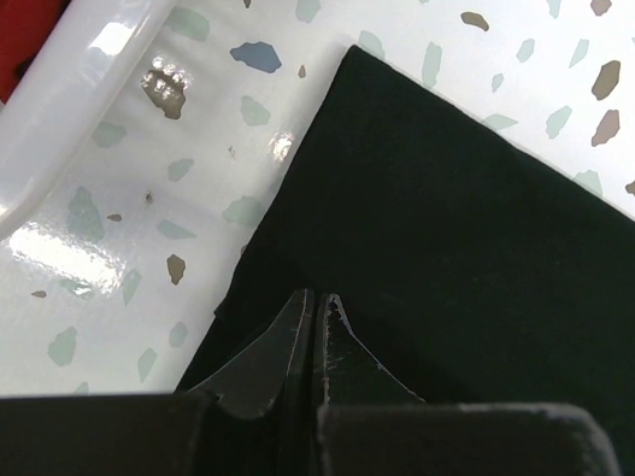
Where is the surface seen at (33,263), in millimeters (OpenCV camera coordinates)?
(-111, 10, 188)

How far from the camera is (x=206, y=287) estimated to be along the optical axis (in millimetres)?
203

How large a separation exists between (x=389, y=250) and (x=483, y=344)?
69 millimetres

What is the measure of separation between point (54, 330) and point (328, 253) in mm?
116

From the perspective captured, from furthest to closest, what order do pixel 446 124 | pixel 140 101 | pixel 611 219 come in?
1. pixel 611 219
2. pixel 446 124
3. pixel 140 101

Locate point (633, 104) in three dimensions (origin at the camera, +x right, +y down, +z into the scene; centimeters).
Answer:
(15.7, -6.7, 22.2)

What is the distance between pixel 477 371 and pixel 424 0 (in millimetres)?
174

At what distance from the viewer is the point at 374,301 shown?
0.705 feet

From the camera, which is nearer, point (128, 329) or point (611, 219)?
point (128, 329)

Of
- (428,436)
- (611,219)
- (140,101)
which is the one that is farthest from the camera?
(611,219)

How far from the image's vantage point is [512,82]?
0.209m

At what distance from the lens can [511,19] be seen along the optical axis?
0.203m

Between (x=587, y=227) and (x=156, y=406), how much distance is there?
239 mm

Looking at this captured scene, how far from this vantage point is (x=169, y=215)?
194 mm

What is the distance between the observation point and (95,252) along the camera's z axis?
0.192 meters

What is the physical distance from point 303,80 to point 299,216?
57 millimetres

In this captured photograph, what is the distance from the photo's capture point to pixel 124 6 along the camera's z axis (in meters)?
0.083

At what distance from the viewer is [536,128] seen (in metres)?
0.215

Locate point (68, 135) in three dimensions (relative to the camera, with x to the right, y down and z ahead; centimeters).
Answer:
(-4.5, -1.9, 8.6)

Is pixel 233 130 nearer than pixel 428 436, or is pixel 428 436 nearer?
pixel 428 436

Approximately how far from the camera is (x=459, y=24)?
0.199 m

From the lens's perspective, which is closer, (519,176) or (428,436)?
(428,436)
